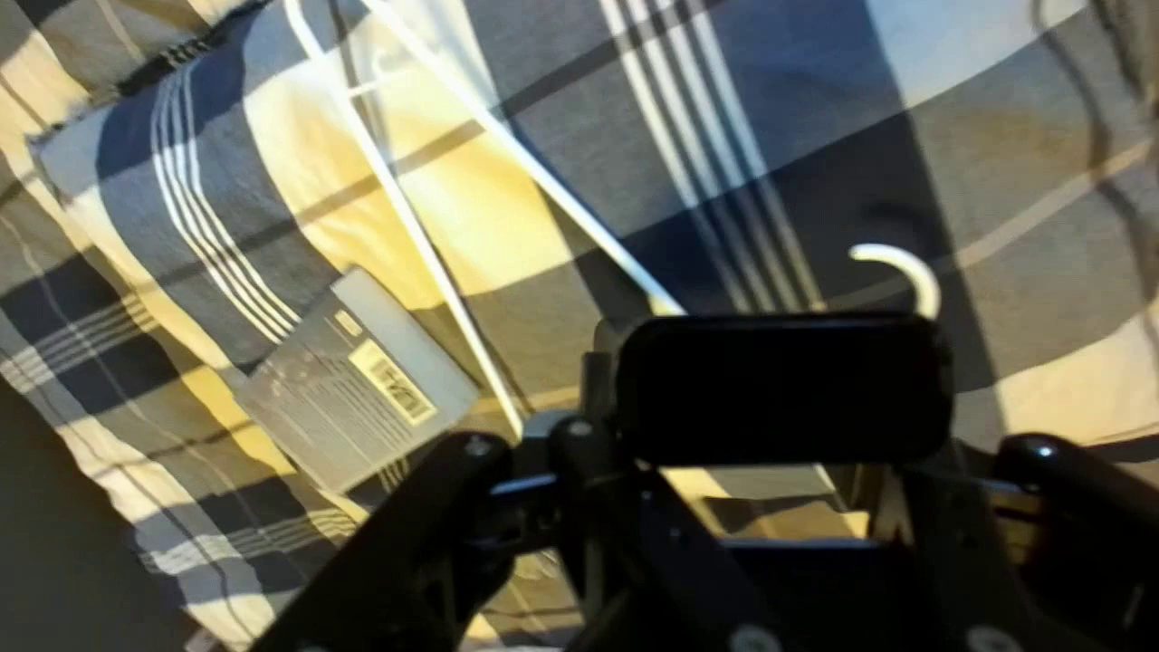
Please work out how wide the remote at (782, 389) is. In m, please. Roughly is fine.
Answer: about 0.02 m
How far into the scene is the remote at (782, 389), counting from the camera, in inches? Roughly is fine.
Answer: about 4 in
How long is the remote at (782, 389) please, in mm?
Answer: about 51 mm
